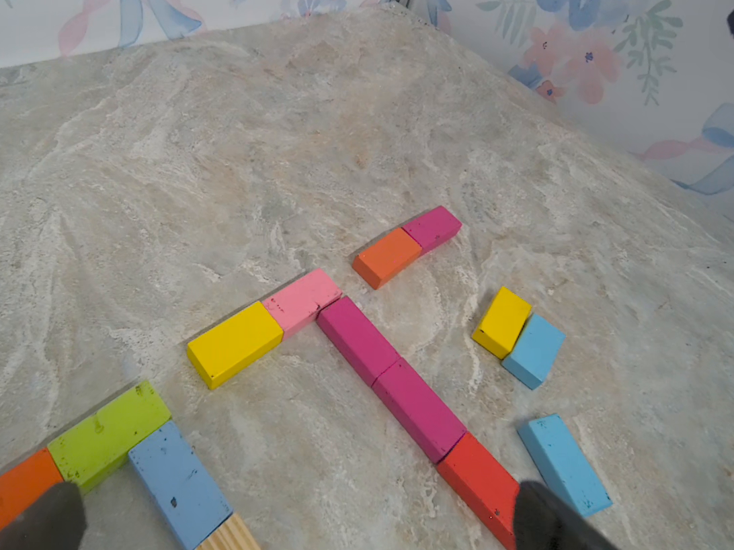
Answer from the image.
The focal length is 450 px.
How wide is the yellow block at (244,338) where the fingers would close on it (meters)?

0.033 m

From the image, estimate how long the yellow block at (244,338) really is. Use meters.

0.061 m

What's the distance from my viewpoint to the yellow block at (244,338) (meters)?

0.309 m

